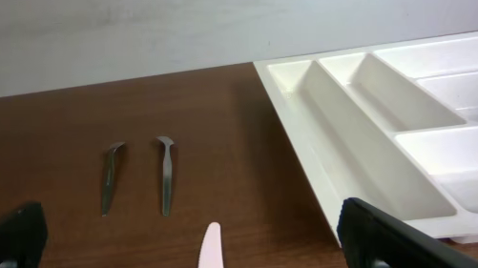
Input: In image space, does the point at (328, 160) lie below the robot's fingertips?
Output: No.
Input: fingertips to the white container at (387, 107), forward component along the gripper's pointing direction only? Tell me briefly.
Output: Still 29.8 centimeters.
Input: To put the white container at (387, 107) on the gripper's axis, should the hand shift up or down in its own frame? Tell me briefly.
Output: Go down.
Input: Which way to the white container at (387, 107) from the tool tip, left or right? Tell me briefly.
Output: right
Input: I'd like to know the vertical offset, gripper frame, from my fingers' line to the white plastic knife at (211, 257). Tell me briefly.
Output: Estimate: 16.2 centimeters down.
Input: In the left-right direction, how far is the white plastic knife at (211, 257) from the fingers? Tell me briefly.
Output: It's 1.5 centimeters right.
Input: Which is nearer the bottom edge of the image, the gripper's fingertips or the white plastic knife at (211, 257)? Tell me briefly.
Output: The white plastic knife at (211, 257) is nearer the bottom of the image than the gripper's fingertips.
